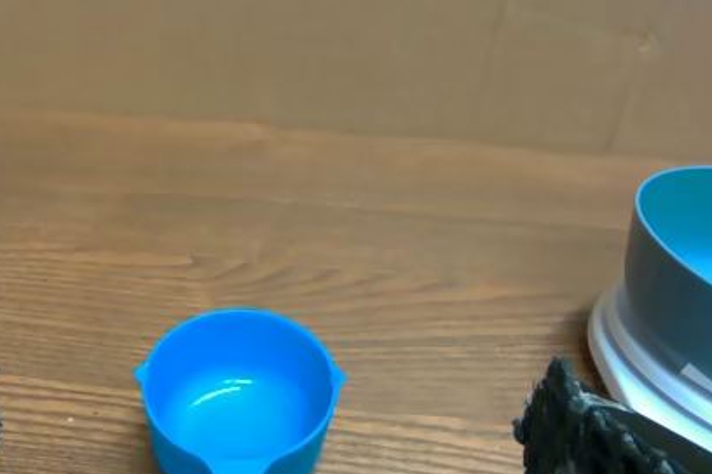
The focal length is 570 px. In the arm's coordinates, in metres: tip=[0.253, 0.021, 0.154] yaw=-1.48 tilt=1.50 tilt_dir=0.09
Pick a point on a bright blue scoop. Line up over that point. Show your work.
Bright blue scoop: at (241, 380)
Where the gripper would land: below the picture
Offset right in the picture ≈ -0.006 m
Offset up in the picture ≈ 0.144 m
Picture right, in the arm's axes = (cos(yaw), sin(yaw)) = (cos(-1.48), sin(-1.48)) = (0.091, -0.996)
Picture up, in the arm's axes = (-sin(yaw), cos(yaw)) = (0.996, 0.091)
Move = offset right × picture right + offset up × picture up = -0.006 × (0.091, -0.996) + 0.144 × (0.996, 0.091) = (0.143, 0.019) m
Target = tip + move = (0.253, 0.021) + (0.143, 0.019) = (0.396, 0.040) m
Length of the move = √(0.143² + 0.019²) = 0.144 m
Lined up before moving (within 0.02 m)? 0.144 ≥ 0.02, so no
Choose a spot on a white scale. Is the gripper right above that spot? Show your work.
White scale: at (711, 419)
Where the gripper would land: below the picture
Offset right in the picture ≈ 0.214 m
Offset up in the picture ≈ 0.111 m
Picture right, in the arm's axes = (cos(yaw), sin(yaw)) = (cos(-1.48), sin(-1.48)) = (0.091, -0.996)
Picture up, in the arm's axes = (-sin(yaw), cos(yaw)) = (0.996, 0.091)
Move = offset right × picture right + offset up × picture up = 0.214 × (0.091, -0.996) + 0.111 × (0.996, 0.091) = (0.130, -0.203) m
Target = tip + move = (0.253, 0.021) + (0.130, -0.203) = (0.383, -0.182) m
Length of the move = √(0.130² + (-0.203)²) = 0.241 m
Lined up (within 0.02 m)? 0.241 ≥ 0.02, so no
